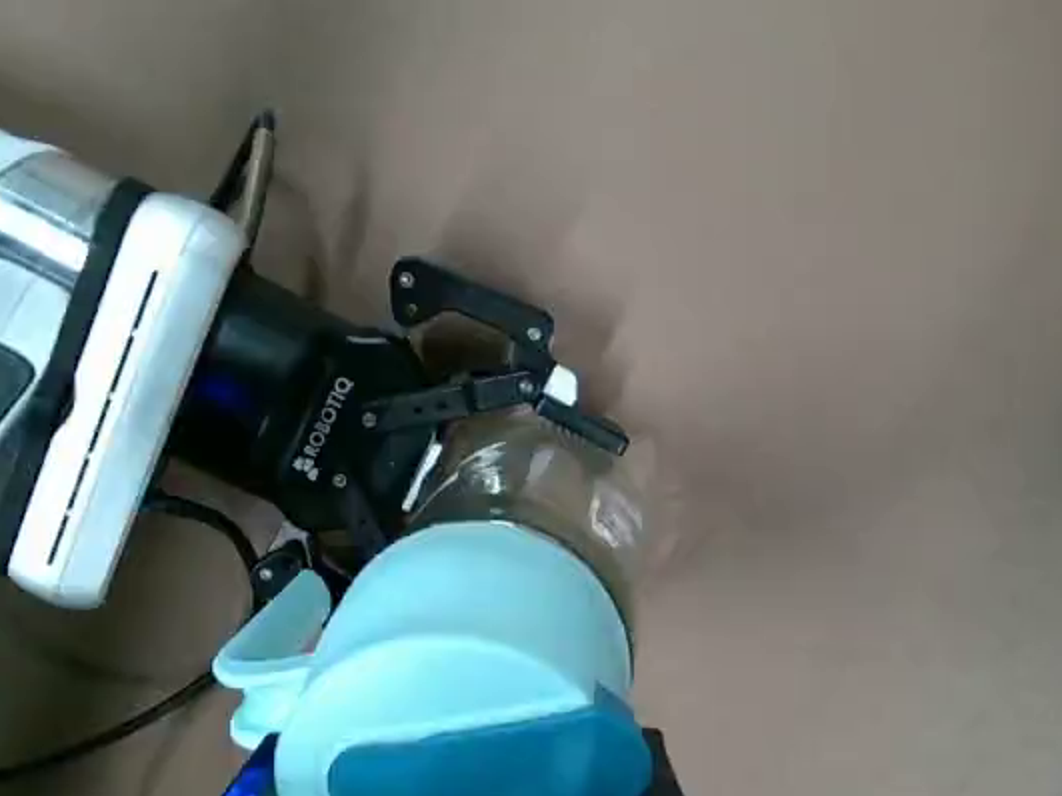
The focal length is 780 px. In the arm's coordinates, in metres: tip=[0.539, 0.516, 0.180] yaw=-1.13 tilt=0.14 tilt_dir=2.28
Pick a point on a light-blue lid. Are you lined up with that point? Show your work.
Light-blue lid: at (459, 741)
Spot straight below the gripper: (466, 754)
Gap right in the image: about 0.005 m
Gap up in the image: about 0.020 m
Image right, in the arm's axes = (cos(yaw), sin(yaw)) = (cos(-1.13), sin(-1.13)) = (0.427, -0.904)
Image up, in the arm's axes = (-sin(yaw), cos(yaw)) = (0.904, 0.427)
Move = gap right * image right + gap up * image up = 0.005 * (0.427, -0.904) + 0.020 * (0.904, 0.427) = (0.020, 0.004) m
New position = tip + move = (0.539, 0.516) + (0.020, 0.004) = (0.559, 0.520) m
Length of the move = sqrt(0.020^2 + 0.004^2) = 0.02040 m
Lined up (within 0.02 m)? 0.02040 >= 0.02, so no
